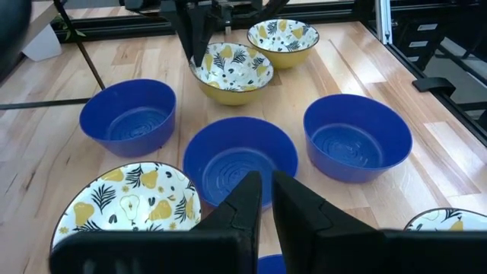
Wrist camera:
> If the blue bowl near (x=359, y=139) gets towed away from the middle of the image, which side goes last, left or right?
Left
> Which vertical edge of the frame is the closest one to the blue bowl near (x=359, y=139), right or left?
Right
